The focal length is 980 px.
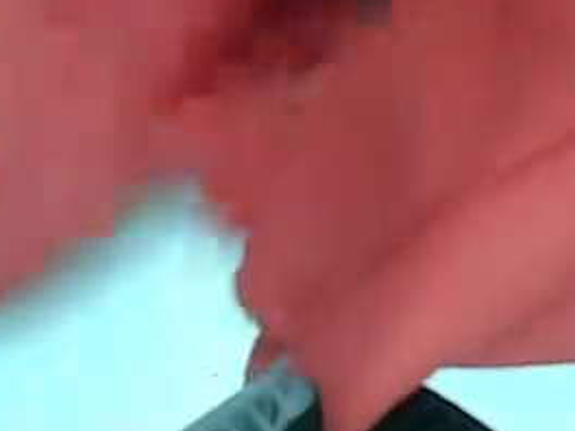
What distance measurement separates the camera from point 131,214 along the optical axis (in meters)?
0.192

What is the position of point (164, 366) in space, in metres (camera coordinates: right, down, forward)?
(-0.026, 0.032, 0.212)

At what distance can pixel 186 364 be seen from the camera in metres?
0.210

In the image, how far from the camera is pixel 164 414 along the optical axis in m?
0.216

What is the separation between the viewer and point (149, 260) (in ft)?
0.656

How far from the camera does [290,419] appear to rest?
4.56 inches

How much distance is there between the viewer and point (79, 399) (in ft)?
0.720

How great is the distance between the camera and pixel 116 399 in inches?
8.56

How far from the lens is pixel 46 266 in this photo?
20.2 cm

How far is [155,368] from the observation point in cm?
21.3

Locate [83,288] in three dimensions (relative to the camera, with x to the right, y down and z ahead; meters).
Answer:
(-0.041, 0.015, 0.206)
